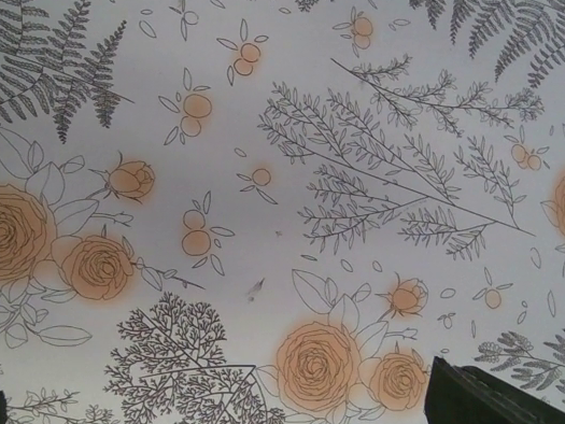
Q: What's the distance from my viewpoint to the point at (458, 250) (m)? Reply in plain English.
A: Depth: 0.242 metres.
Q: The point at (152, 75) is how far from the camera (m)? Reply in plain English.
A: I'd estimate 0.202 metres.
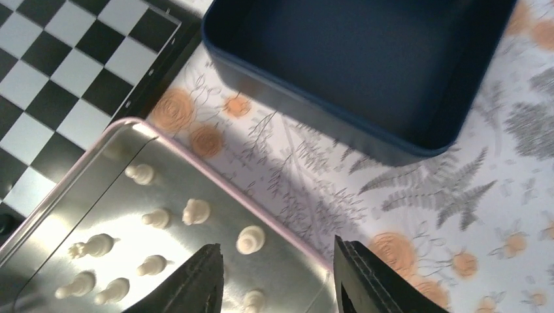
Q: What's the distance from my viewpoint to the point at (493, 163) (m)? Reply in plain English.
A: Depth: 0.227 metres.
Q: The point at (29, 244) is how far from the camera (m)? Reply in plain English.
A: I'd estimate 0.206 metres.
